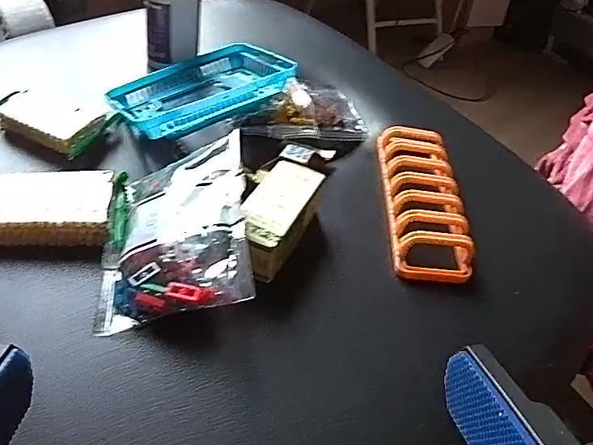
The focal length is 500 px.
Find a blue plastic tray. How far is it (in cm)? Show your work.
Pixel: (147, 99)
Endpoints: (126, 118), (292, 60)
Apparent size = sqrt((292 - 126)**2 + (118 - 60)**2) = 176 px
Real size ~ 13.8 cm
Distance from the camera = focal length * real size / apparent size = 500 * 13.8 / 176 = 39.2 cm
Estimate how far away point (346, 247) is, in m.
0.305
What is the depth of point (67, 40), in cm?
48.8
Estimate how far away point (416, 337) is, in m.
0.257
